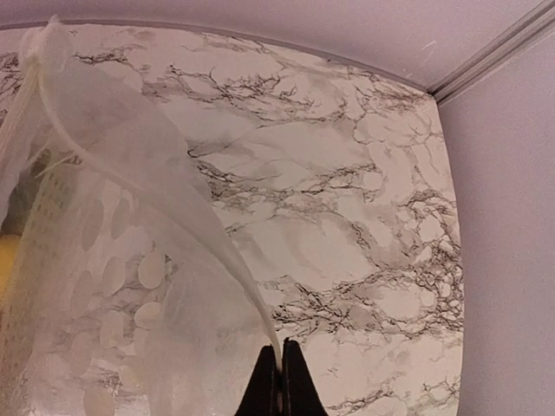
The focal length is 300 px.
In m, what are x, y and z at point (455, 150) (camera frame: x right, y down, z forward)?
(0.341, -0.101, 0.472)

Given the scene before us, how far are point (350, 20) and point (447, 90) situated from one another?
0.254 meters

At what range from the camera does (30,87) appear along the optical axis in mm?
263

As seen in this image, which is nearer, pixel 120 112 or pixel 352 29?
pixel 120 112

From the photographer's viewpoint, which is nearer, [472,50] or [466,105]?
[472,50]

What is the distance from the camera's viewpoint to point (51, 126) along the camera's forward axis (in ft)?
0.866

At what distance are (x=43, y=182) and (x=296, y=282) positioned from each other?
0.292 m

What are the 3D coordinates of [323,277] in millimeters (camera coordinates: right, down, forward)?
(61, 83, 334)

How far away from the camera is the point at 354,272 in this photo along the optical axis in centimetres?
34.8

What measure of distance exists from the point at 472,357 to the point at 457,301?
0.108 meters

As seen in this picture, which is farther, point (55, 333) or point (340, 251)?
point (340, 251)

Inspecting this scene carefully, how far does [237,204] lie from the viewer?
1.068 feet

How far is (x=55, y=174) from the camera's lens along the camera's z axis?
0.252 metres

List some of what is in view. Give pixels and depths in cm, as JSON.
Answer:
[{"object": "bag", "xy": [130, 286], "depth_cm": 26.8}]

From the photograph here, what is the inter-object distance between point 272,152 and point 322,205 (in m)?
0.087

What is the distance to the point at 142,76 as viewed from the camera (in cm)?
32.7

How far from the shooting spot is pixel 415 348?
35.0 centimetres

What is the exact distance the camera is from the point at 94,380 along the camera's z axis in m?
0.231
